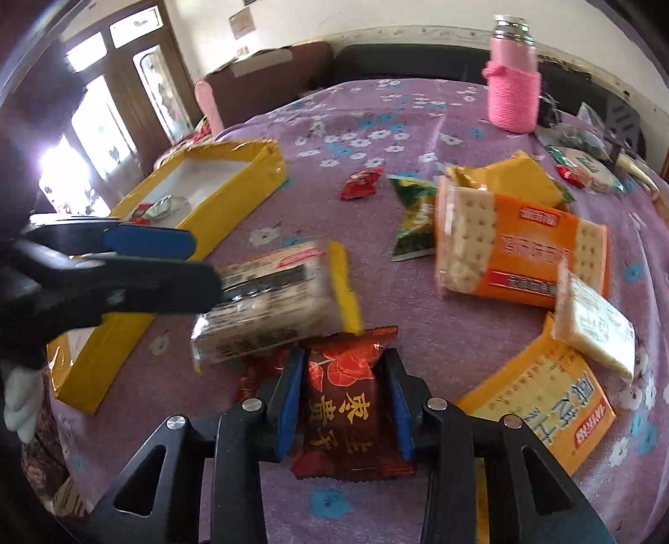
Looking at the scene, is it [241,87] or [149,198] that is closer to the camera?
[149,198]

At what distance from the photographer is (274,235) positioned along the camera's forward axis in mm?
205

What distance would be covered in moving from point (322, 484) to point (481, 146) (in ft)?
1.099

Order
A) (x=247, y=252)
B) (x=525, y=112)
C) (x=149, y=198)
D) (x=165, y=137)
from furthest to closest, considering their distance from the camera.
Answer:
(x=165, y=137) > (x=149, y=198) > (x=525, y=112) > (x=247, y=252)

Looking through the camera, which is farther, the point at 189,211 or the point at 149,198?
the point at 149,198

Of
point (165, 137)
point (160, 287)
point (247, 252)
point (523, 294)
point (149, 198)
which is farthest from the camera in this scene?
point (165, 137)

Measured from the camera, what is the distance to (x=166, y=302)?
0.072 metres

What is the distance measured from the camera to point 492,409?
8.0 centimetres

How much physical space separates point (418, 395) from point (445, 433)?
2.1 cm

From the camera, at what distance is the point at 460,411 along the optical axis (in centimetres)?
6.8

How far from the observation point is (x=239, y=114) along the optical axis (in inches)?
45.73

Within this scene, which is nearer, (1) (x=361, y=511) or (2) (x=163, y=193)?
(1) (x=361, y=511)

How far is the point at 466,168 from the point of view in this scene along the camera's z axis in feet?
0.520

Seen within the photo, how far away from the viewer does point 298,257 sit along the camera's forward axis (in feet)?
0.493

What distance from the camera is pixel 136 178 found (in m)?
2.233

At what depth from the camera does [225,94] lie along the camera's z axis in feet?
3.373

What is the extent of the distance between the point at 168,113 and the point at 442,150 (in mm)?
3378

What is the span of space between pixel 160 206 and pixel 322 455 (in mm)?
312

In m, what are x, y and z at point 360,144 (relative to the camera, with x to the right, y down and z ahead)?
(0.030, -0.152, 0.283)

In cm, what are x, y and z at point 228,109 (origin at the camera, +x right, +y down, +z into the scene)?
(-55.7, -86.2, 109.5)

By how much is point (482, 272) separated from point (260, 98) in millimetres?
1532

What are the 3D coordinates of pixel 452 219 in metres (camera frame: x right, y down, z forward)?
(0.063, -0.029, 0.127)

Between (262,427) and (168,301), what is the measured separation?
0.051 metres
